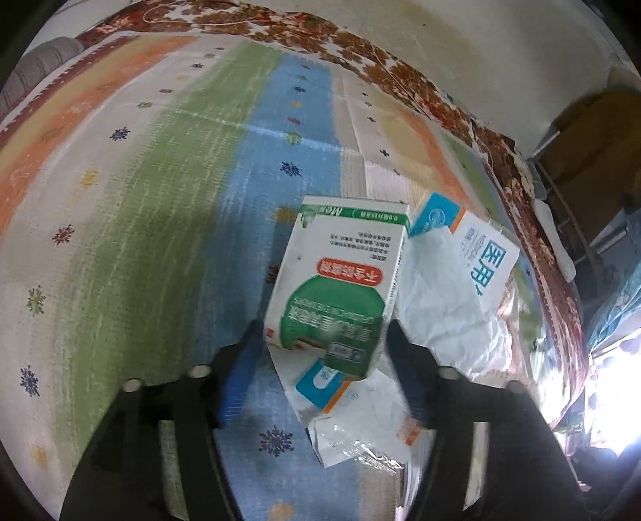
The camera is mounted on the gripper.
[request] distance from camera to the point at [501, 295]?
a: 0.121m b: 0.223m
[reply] a
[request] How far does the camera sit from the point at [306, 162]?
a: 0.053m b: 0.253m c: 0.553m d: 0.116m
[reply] b
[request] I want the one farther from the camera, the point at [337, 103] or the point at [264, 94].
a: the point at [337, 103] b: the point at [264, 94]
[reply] a
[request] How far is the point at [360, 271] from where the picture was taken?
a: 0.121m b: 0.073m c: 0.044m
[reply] a
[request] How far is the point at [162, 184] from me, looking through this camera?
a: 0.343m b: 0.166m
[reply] b
